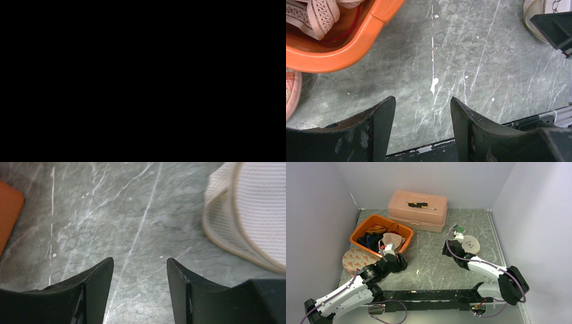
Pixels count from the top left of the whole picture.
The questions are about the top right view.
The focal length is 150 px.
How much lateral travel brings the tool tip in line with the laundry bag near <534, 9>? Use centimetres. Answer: 28.4 centimetres to the right.
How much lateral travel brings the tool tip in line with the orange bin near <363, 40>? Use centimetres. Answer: 5.3 centimetres to the left.
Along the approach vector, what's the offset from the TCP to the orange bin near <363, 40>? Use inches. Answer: Something like 1.2 inches.
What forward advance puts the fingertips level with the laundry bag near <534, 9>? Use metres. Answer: Around 0.313 metres forward.
